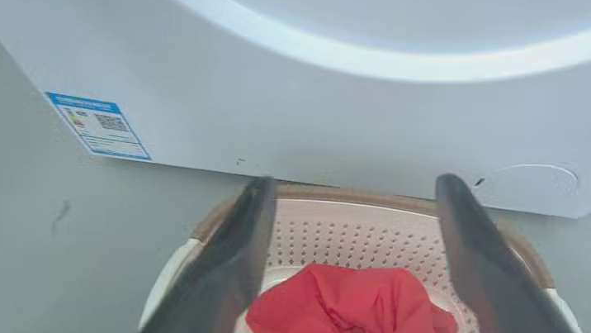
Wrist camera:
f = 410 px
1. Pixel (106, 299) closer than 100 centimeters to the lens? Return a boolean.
True
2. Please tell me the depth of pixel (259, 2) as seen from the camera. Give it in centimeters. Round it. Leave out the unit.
30
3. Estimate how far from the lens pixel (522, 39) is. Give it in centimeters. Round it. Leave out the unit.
28
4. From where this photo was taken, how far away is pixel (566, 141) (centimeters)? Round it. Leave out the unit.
34
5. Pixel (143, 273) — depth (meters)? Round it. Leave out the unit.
0.48
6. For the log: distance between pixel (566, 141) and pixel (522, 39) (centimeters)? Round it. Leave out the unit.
13
